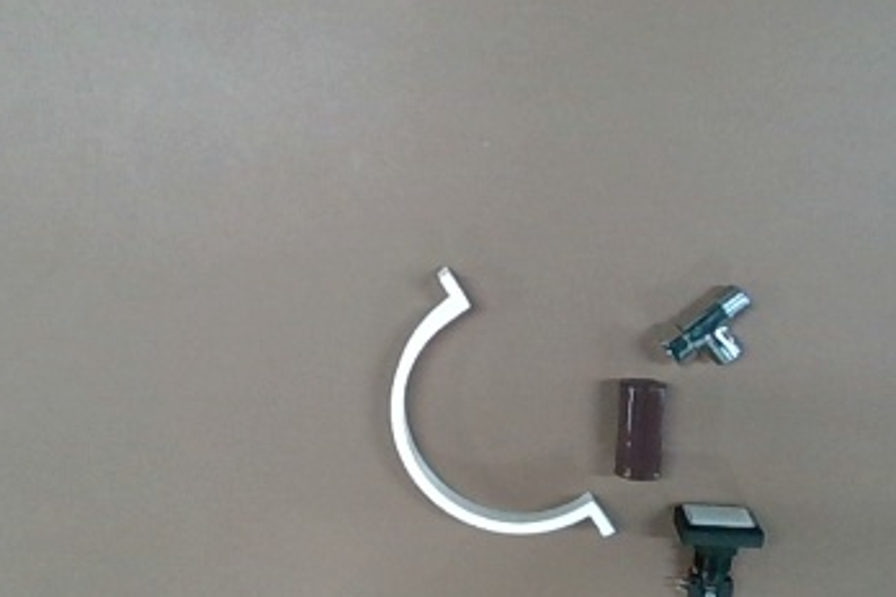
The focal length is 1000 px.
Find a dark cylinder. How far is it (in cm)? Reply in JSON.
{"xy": [642, 397], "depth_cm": 62.2}
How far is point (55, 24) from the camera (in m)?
0.635
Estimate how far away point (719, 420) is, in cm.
64.6
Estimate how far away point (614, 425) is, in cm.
65.0
